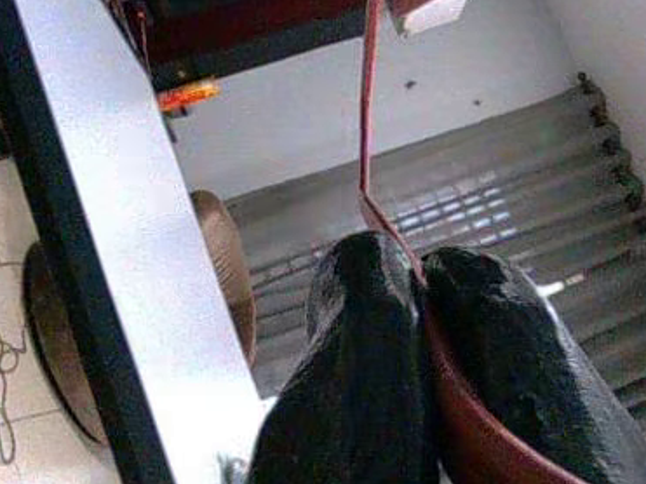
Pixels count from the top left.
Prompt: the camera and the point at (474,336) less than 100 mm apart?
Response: Yep

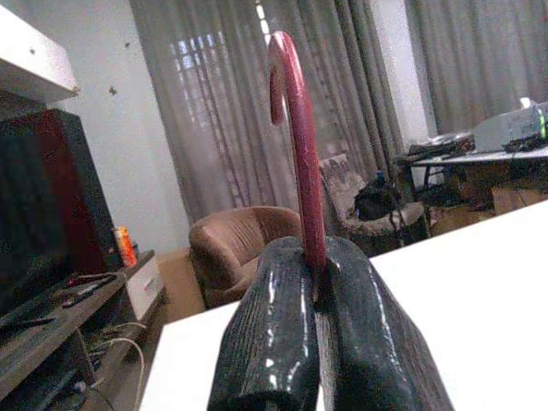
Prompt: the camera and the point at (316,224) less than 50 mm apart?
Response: Nope

